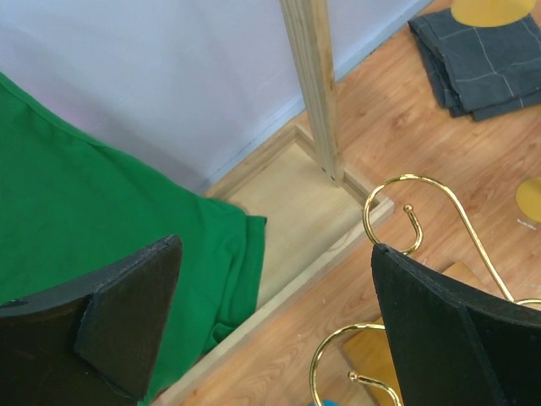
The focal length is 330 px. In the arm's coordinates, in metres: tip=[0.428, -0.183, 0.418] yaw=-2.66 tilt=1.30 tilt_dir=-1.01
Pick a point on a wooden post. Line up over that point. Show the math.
Wooden post: at (305, 16)
Where the gripper would land: (345, 323)
Gap right in the picture ≈ 0.008 m, ignoring height (the point only appears left of the landing spot because of the viewpoint)
Gap up in the picture ≈ 0.210 m
Picture right, in the arm's axes = (cos(yaw), sin(yaw)) = (cos(-2.66), sin(-2.66)) = (-0.886, -0.463)
Picture up, in the arm's axes = (-sin(yaw), cos(yaw)) = (0.463, -0.886)
Move = gap right × picture right + gap up × picture up = 0.008 × (-0.886, -0.463) + 0.210 × (0.463, -0.886) = (0.090, -0.190) m
Target = tip + move = (0.428, -0.183) + (0.090, -0.190) = (0.518, -0.373) m
Length of the move = √(0.090² + (-0.190)²) = 0.210 m
Lined up to begin with (within 0.02 m)? 0.210 ≥ 0.02, so no
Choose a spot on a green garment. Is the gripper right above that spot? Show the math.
Green garment: at (83, 205)
Where the gripper would land: (345, 323)
Gap right in the picture ≈ -0.229 m
Gap up in the picture ≈ 0.086 m
Picture right, in the arm's axes = (cos(yaw), sin(yaw)) = (cos(-2.66), sin(-2.66)) = (-0.886, -0.463)
Picture up, in the arm's axes = (-sin(yaw), cos(yaw)) = (0.463, -0.886)
Move = gap right × picture right + gap up × picture up = -0.229 × (-0.886, -0.463) + 0.086 × (0.463, -0.886) = (0.243, 0.030) m
Target = tip + move = (0.428, -0.183) + (0.243, 0.030) = (0.671, -0.153) m
Length of the move = √(0.243² + 0.030²) = 0.245 m
Lined up (within 0.02 m)? 0.245 ≥ 0.02, so no
